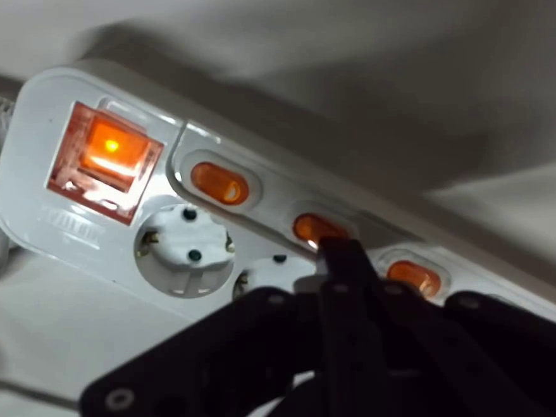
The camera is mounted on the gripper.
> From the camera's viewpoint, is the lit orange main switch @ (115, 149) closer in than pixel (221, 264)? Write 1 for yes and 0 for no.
1
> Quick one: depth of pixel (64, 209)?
From the lens, pixel (64, 209) is about 17 centimeters away.
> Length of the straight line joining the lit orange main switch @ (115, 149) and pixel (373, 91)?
In the real scene, the lit orange main switch @ (115, 149) and pixel (373, 91) are separated by 10 centimeters, point to point.
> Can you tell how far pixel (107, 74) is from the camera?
Along the camera's viewing axis, pixel (107, 74) is 16 centimeters out.
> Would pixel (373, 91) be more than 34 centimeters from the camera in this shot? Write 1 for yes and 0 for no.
0
